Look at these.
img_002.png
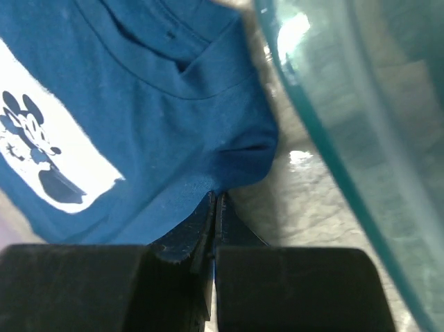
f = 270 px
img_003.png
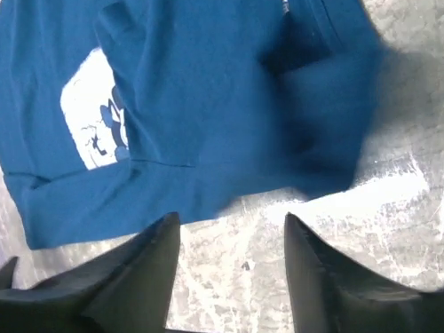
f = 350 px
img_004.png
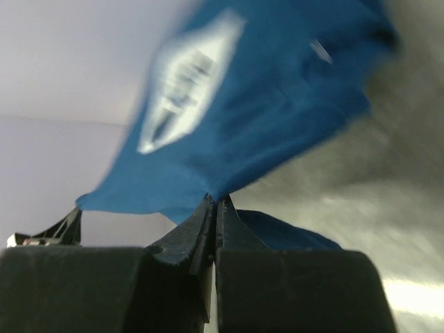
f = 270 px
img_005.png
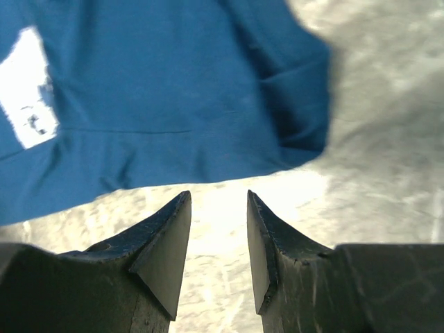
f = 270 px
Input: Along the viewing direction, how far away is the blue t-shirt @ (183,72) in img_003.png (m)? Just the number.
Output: 0.275
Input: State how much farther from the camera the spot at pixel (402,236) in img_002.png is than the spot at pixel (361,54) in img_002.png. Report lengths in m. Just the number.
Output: 0.031
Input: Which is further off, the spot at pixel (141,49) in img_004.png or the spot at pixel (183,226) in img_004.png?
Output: spot at pixel (141,49) in img_004.png
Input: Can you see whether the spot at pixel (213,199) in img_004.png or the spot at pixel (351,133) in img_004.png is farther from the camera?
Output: spot at pixel (351,133) in img_004.png
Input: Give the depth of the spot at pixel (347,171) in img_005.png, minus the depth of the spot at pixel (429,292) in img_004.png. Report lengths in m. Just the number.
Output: -0.141
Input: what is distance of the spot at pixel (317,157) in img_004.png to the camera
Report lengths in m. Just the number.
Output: 0.460
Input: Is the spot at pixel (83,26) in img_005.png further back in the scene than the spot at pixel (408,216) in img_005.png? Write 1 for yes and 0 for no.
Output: 1
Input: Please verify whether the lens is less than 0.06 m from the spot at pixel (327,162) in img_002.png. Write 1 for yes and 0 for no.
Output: 0
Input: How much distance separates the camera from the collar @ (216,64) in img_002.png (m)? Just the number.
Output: 0.148
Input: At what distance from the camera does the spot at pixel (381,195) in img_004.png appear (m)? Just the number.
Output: 0.368
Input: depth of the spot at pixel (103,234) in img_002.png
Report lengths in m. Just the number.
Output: 0.340
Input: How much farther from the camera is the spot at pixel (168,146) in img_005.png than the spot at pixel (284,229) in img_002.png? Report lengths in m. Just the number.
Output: 0.042
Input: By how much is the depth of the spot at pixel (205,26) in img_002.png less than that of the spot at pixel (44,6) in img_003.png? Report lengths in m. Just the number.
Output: 0.234
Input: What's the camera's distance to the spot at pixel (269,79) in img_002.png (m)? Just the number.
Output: 0.141
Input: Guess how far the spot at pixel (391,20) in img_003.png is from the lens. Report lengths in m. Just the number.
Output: 0.178
